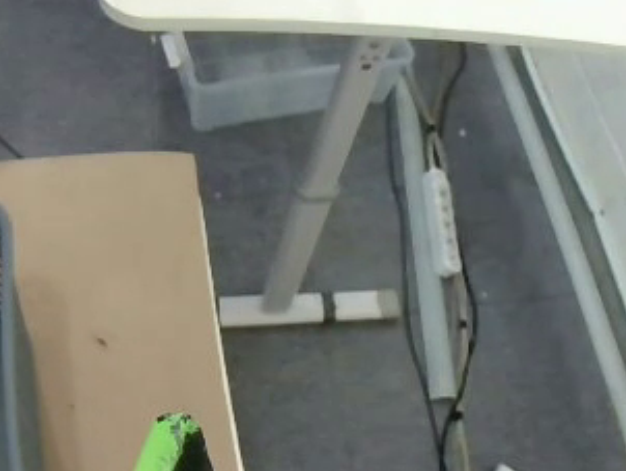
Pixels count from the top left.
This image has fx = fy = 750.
Q: From the camera, how far is the surface at [544, 357] in metres?
A: 1.54
Q: Say which is nearer to the lens: the surface at [324, 19] or the surface at [423, 173].
A: surface at [324, 19]
Q: distance camera the surface at [573, 183]
(in metres)
A: 1.74
Q: From this vantage point, how far off is the surface at [241, 48] in metres?
A: 1.73
Q: From the camera, how far is the surface at [606, 198] in metres?
A: 1.63
Q: Range to the surface at [280, 63] in metres?
A: 1.73
